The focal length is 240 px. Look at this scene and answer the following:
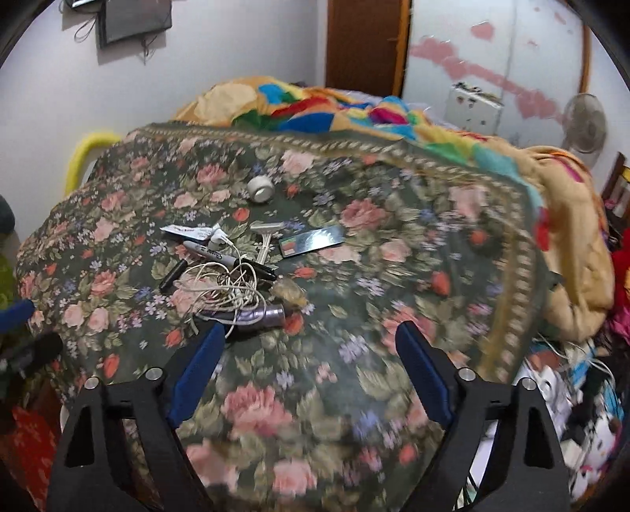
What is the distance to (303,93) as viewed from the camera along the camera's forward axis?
71.8 centimetres

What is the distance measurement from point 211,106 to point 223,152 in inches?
11.02

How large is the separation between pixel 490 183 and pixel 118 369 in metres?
0.519

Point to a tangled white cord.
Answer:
(225,285)

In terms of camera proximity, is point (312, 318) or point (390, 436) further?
point (312, 318)

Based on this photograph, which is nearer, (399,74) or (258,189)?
(258,189)

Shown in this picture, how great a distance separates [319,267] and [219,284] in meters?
0.114

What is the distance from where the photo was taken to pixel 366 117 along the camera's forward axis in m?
0.646

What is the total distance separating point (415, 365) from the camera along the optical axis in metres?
0.086

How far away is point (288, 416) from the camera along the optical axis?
170 millimetres

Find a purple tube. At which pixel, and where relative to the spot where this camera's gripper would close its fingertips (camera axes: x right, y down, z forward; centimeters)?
[256, 315], offset (-4.7, 1.3, 8.2)

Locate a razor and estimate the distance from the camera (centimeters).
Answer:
(266, 232), 29.5 centimeters

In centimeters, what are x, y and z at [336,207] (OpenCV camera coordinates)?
(4.0, -7.3, 33.1)

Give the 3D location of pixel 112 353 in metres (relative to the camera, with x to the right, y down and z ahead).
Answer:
(-0.216, 0.103, 0.190)

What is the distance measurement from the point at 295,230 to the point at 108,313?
0.269 m

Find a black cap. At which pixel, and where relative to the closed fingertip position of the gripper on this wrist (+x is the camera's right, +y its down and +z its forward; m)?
(172, 273), offset (-0.160, -0.021, 0.126)

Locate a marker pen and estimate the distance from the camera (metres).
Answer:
(225, 258), 0.260 metres

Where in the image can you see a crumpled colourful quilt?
[334,107]

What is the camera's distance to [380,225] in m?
0.298

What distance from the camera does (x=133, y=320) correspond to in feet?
0.720

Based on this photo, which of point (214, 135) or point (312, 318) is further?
point (214, 135)

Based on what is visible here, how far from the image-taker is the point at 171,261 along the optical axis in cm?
27.7

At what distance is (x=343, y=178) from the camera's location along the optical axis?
13.16 inches
